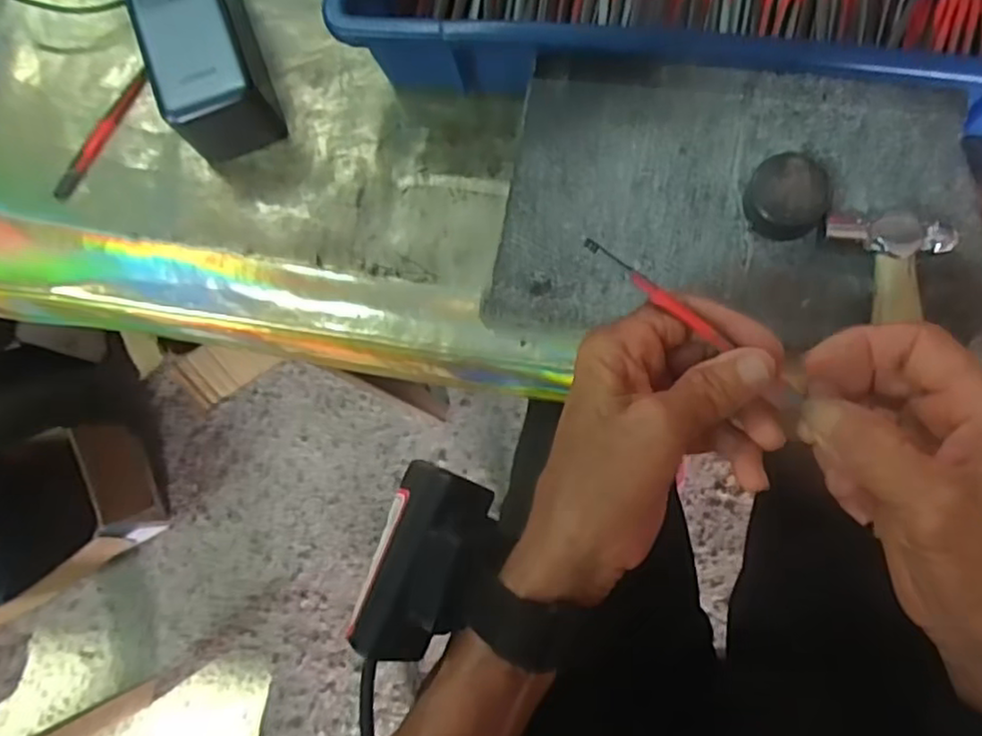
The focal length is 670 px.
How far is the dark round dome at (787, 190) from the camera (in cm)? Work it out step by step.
Endpoints: (742, 196), (832, 196)
True size: about 4.4 cm
Apparent size = 832 - 742 = 90 px
Depth = focal length * true size / apparent size = 670 * 4.4 / 90 = 32.8 cm
